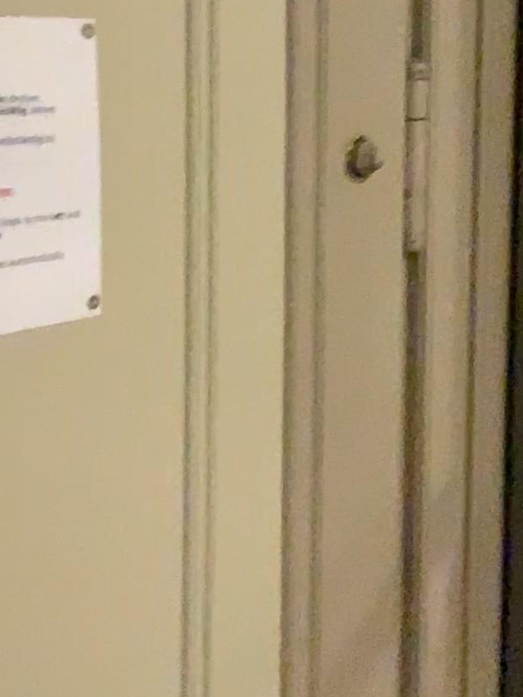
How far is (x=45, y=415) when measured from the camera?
1358 millimetres

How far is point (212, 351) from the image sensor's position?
1.49m

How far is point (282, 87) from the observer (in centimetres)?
149

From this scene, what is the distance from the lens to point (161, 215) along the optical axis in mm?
1416

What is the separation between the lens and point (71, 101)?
1309 millimetres

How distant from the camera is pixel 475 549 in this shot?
6.26 feet

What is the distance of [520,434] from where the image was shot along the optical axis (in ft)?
6.19

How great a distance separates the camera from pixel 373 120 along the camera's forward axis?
5.36 ft

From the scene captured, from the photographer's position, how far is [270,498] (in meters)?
1.60
